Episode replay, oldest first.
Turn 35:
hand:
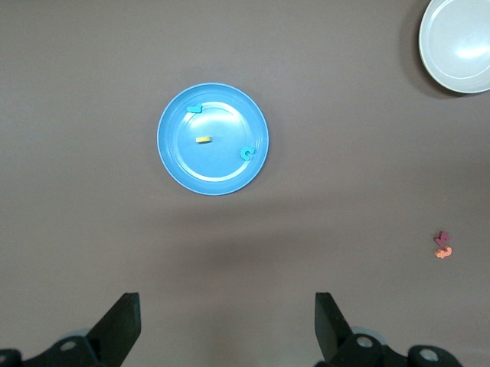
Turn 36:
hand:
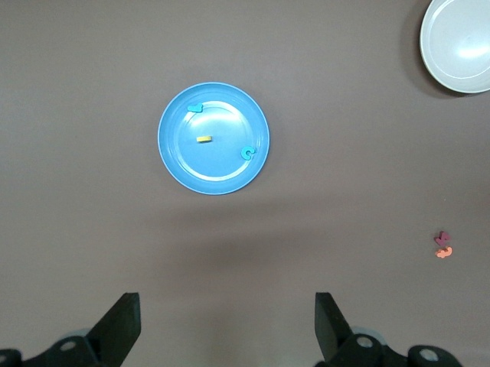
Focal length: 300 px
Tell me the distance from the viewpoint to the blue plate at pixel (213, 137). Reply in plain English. The z-distance from the camera to the blue plate at pixel (213, 137) is 54.1 cm.
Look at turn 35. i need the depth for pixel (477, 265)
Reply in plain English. The z-distance from the camera to pixel (477, 265) is 60.3 cm.
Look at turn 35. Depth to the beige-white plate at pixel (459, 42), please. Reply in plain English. The range from the camera to the beige-white plate at pixel (459, 42) is 53.0 cm.
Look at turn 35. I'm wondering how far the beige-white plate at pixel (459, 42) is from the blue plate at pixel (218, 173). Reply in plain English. The actual distance between the blue plate at pixel (218, 173) and the beige-white plate at pixel (459, 42) is close to 49.4 cm.
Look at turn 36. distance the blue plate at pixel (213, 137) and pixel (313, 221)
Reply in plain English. From the blue plate at pixel (213, 137) to pixel (313, 221) it is 25.0 cm.
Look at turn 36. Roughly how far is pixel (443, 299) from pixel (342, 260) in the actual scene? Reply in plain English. A string stretched from pixel (443, 299) to pixel (342, 260) would measure 23.7 cm.
